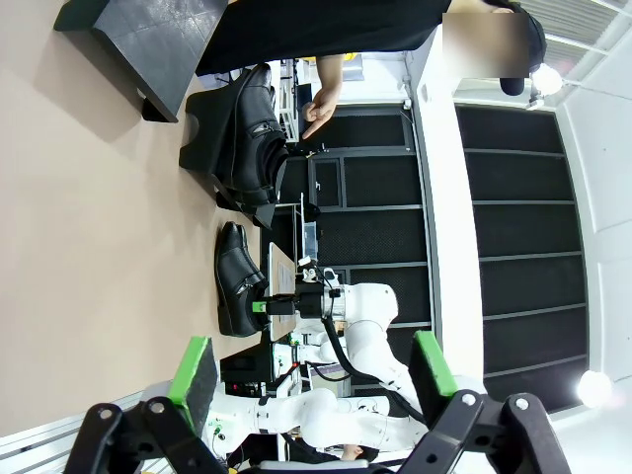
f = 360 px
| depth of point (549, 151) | 430 centimeters |
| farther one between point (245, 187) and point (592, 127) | Point (592, 127) |
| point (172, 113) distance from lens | 43 centimeters |
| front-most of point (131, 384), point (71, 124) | Point (71, 124) |
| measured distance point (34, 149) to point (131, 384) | 31 centimeters |
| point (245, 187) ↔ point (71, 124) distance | 37 centimeters |
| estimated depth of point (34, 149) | 25 centimeters |
